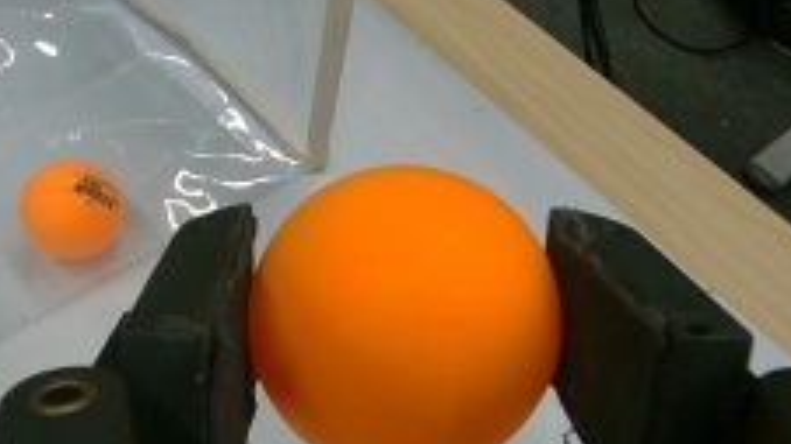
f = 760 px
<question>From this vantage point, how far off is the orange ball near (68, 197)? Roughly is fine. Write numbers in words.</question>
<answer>twenty-nine centimetres</answer>
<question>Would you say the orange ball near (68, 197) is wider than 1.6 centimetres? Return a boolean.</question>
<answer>true</answer>
